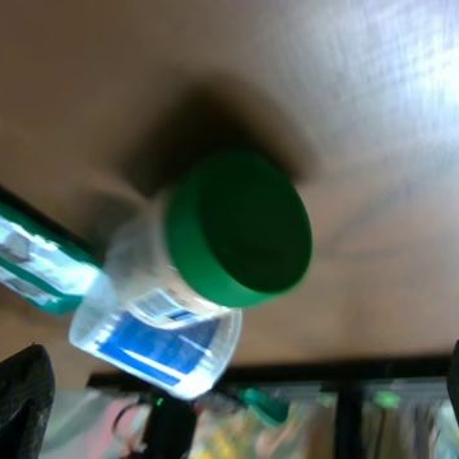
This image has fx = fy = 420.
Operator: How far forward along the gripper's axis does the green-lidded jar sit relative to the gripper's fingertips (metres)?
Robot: Approx. 0.070 meters.
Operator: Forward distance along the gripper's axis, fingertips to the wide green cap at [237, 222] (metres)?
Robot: Roughly 0.087 meters.
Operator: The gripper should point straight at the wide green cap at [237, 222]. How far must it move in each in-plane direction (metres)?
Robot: Adjust 0.003 meters left and 0.001 meters up.
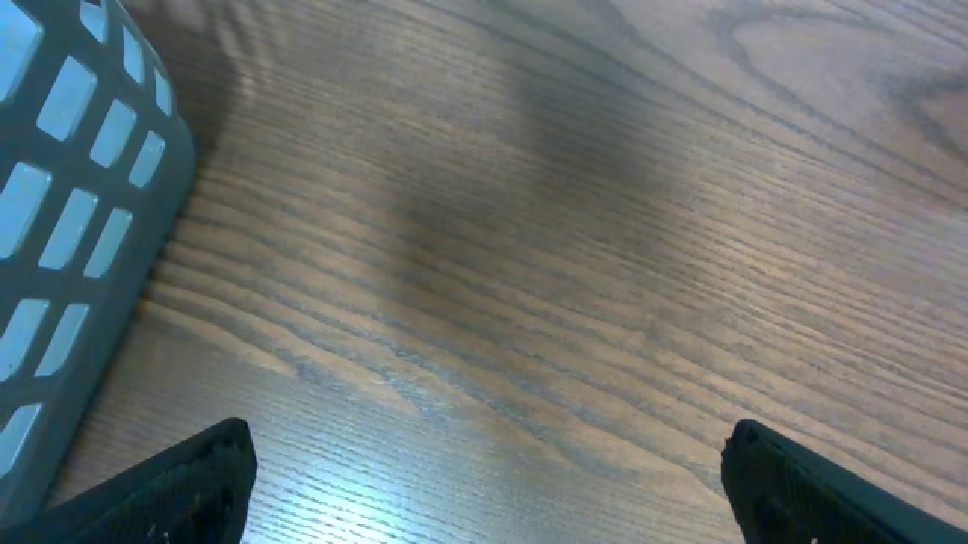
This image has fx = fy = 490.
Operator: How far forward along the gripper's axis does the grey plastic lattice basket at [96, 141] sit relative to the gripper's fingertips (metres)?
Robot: Approx. 0.087 meters.
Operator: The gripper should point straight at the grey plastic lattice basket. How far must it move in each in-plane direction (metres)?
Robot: Adjust 0.124 meters left and 0.042 meters up.
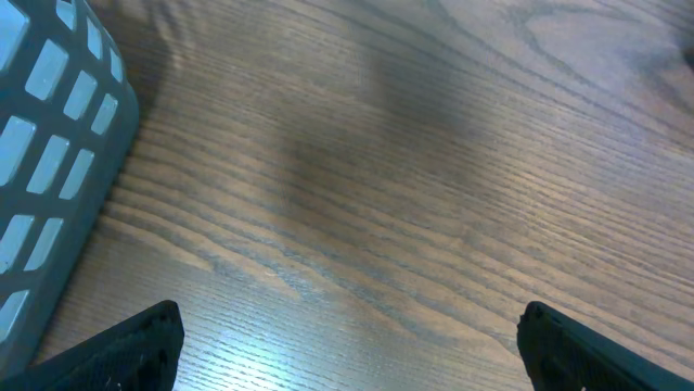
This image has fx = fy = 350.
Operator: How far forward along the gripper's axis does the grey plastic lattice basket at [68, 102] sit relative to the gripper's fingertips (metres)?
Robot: Approx. 0.087 meters.
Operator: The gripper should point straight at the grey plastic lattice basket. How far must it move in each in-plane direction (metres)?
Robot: Adjust 0.125 meters left and 0.041 meters up.
